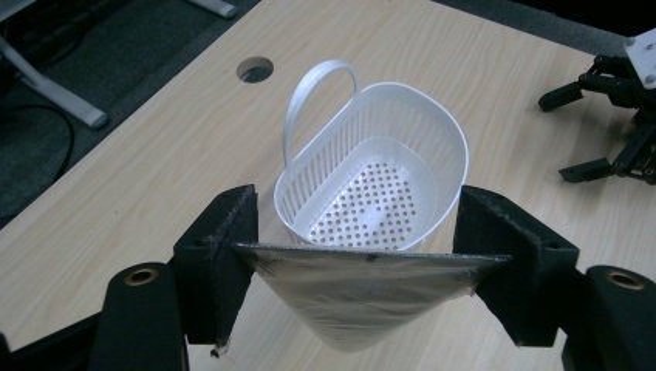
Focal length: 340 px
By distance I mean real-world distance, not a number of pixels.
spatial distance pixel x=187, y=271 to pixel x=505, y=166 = 37.4 cm
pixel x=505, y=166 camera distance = 36.5 cm
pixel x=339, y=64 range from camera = 23.4 cm
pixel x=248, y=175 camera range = 36.6 cm
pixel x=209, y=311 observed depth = 7.1 cm
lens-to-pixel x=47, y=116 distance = 126.5 cm
